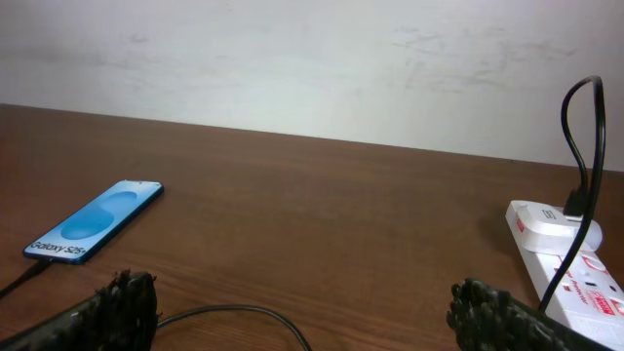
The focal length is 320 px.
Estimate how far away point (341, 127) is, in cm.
62.6
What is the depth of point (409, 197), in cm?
45.4
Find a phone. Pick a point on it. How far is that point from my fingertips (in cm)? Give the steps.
Where the fingertips would meet: pixel (308, 290), depth ~ 9.5 cm
Phone: pixel (68, 245), depth ~ 34.5 cm
Ahead = object depth - fingertip depth = 34.5 - 9.5 = 25.0 cm
Right of the fingertips ~ -26.4 cm
Down from the fingertips ~ 4.3 cm
Straight-line distance = sqrt(ahead**2 + right**2 + down**2) = sqrt(25.0**2 + (-26.4)**2 + 4.3**2) = 36.6 cm
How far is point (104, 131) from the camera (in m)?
0.665
